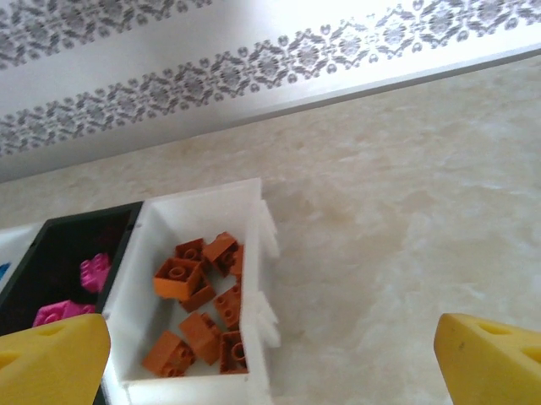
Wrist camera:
fingertip-to-pink lego at pixel <62, 310> distance: 29.4 centimetres
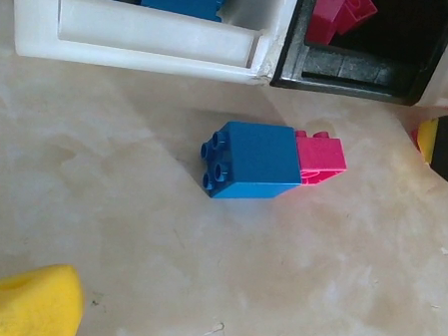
fingertip-to-pink lego at pixel <321, 156> distance: 12.7 centimetres
